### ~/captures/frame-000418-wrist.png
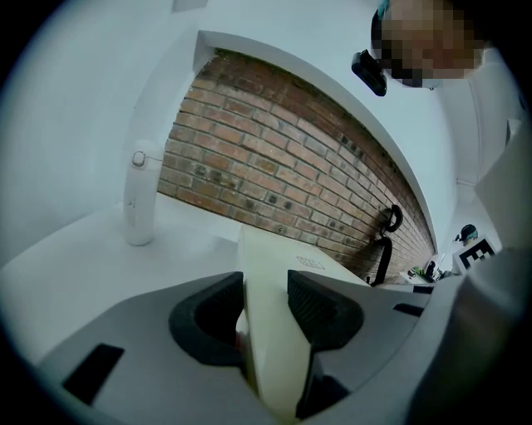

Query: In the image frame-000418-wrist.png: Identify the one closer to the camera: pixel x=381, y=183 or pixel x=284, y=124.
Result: Comparing pixel x=381, y=183 and pixel x=284, y=124, the smaller distance from the camera belongs to pixel x=284, y=124.
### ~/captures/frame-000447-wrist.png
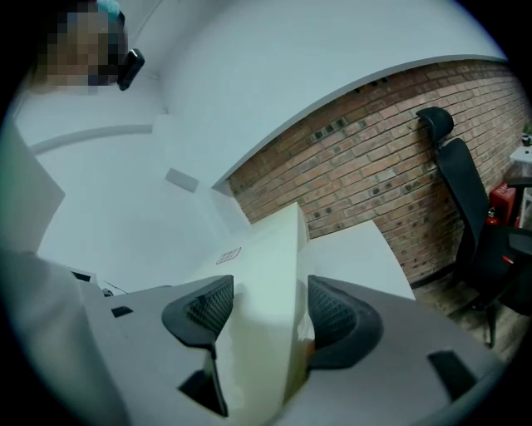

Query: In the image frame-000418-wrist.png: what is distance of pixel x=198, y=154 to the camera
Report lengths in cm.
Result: The camera is separated from pixel x=198, y=154 by 45.2 cm.
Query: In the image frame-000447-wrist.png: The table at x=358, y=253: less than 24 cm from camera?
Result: No.
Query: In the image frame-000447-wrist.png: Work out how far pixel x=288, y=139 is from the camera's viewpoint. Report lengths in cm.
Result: In camera coordinates, pixel x=288, y=139 has a depth of 70.2 cm.
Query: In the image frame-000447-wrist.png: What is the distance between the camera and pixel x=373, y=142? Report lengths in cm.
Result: Along the camera's viewing axis, pixel x=373, y=142 is 50.4 cm out.
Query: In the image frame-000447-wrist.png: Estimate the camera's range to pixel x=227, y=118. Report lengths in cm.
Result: In camera coordinates, pixel x=227, y=118 has a depth of 64.3 cm.
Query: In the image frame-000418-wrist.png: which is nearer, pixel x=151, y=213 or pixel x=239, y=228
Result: When pixel x=151, y=213 and pixel x=239, y=228 are compared by distance to the camera, the closer is pixel x=151, y=213.
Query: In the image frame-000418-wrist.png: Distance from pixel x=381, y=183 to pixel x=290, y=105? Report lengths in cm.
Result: Taking depth into account, pixel x=290, y=105 and pixel x=381, y=183 are 73.3 cm apart.
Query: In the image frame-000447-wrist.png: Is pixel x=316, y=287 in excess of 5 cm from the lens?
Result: Yes.
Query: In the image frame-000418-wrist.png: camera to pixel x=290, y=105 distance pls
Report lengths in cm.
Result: In camera coordinates, pixel x=290, y=105 has a depth of 44.6 cm.
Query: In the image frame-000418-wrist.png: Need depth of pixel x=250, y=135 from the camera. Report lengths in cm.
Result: From the lens, pixel x=250, y=135 is about 46.4 cm away.
